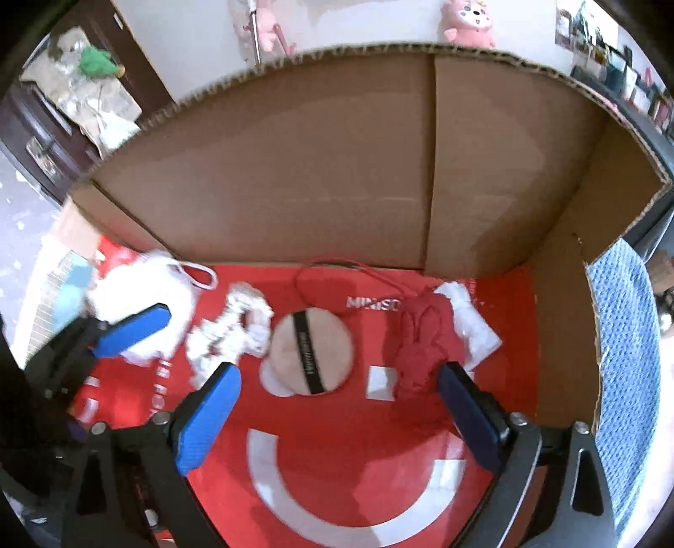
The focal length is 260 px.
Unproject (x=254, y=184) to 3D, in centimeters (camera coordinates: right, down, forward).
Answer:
(-3.9, -5.1, 10.9)

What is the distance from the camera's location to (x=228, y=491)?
0.129 metres

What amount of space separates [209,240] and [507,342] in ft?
0.679

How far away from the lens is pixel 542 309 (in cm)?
10.9

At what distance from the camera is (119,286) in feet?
0.442

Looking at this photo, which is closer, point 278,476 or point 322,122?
point 322,122

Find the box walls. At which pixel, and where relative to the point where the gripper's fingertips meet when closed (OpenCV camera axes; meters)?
(337, 168), offset (-0.001, -0.086, -0.034)

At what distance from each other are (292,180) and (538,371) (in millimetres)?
157

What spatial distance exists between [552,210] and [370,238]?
0.316ft

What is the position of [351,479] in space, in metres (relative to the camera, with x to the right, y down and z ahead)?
(0.009, 0.110, 0.123)

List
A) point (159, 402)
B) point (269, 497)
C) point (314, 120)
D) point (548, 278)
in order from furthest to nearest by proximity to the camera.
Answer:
point (159, 402)
point (269, 497)
point (548, 278)
point (314, 120)

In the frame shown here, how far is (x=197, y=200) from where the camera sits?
0.124m

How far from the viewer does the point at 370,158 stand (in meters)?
0.087

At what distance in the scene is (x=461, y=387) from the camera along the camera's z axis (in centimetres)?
8.9

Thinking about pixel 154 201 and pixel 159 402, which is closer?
pixel 154 201

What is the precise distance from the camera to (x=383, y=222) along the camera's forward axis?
0.123m

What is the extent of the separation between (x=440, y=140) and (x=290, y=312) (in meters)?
0.137

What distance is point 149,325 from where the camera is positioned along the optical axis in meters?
0.127

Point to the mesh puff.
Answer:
(139, 295)

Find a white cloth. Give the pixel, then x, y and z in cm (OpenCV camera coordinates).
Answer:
(471, 320), at (7.6, 1.6, 13.2)
